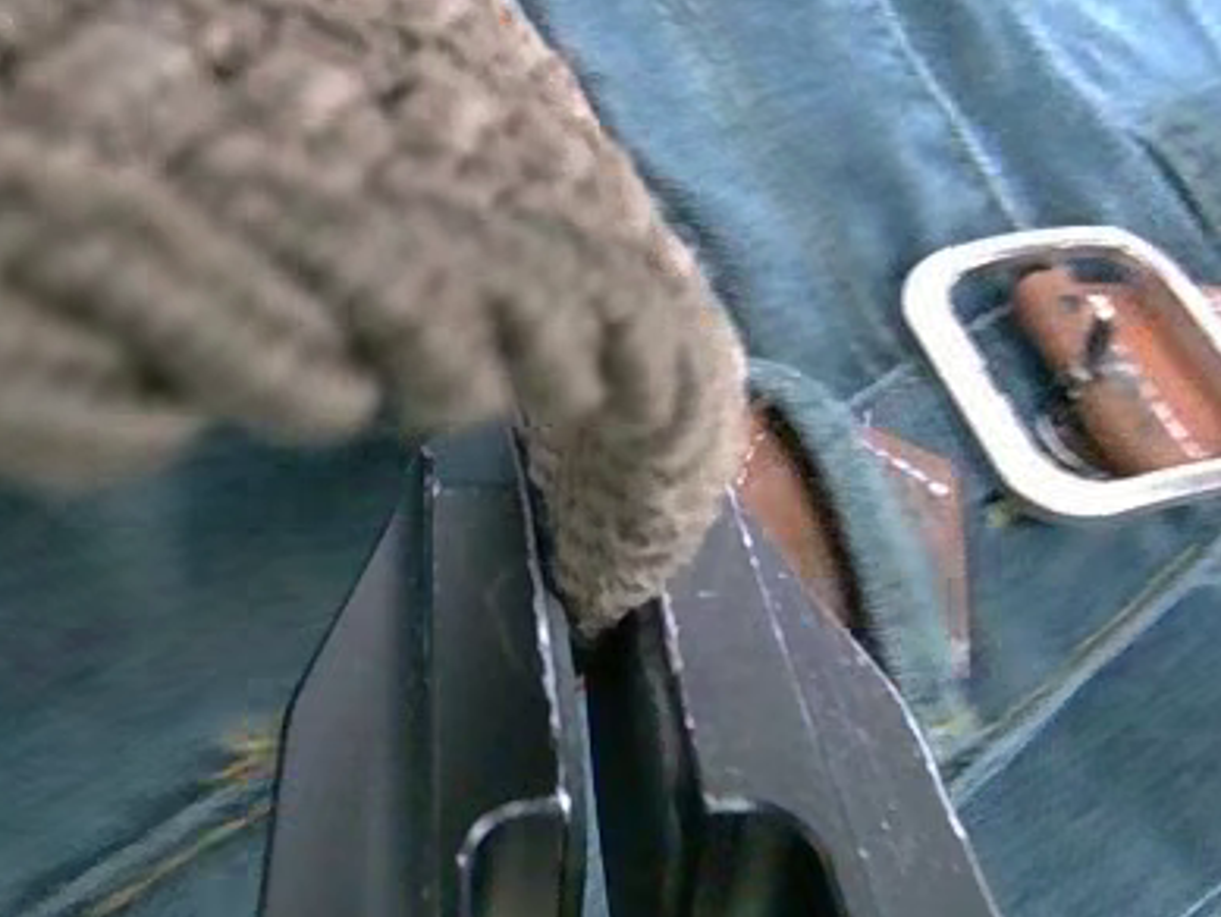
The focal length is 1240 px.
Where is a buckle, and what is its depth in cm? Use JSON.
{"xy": [1053, 488], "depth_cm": 15.8}
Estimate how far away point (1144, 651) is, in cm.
16.3
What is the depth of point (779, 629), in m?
0.070
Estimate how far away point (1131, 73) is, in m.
0.260
